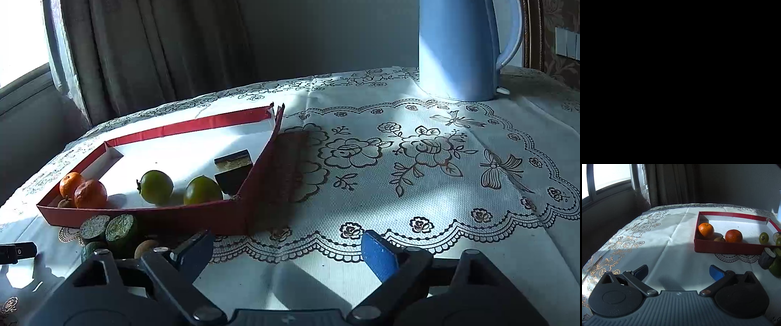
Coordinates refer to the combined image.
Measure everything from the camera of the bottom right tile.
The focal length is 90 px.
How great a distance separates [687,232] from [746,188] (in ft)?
3.739

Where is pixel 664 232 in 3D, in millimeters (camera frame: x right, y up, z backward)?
(-47, 32, -290)

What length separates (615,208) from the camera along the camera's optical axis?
577 millimetres

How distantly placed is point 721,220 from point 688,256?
0.212 m

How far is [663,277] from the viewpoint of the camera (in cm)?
16.0

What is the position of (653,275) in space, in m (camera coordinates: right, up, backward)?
(-0.047, -0.061, -0.163)

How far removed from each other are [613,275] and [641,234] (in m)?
0.250

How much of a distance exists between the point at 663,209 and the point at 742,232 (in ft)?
1.392

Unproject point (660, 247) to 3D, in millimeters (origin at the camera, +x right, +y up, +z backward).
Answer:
(-47, -12, -232)

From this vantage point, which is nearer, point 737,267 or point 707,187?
point 737,267

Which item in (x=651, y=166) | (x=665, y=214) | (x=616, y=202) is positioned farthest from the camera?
(x=616, y=202)

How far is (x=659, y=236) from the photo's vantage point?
0.278 metres

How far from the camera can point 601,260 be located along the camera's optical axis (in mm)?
209

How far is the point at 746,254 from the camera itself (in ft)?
0.558

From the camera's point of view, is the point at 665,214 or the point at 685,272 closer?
the point at 685,272

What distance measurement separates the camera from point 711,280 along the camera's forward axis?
0.462ft

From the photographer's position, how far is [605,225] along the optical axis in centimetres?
53.9

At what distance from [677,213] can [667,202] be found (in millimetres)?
354

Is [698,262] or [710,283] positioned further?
[698,262]

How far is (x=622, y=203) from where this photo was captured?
23.90 inches

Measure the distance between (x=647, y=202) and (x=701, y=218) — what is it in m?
0.506

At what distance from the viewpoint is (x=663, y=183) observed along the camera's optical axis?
24.08 inches

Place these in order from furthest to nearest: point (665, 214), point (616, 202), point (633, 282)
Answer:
point (616, 202) → point (665, 214) → point (633, 282)
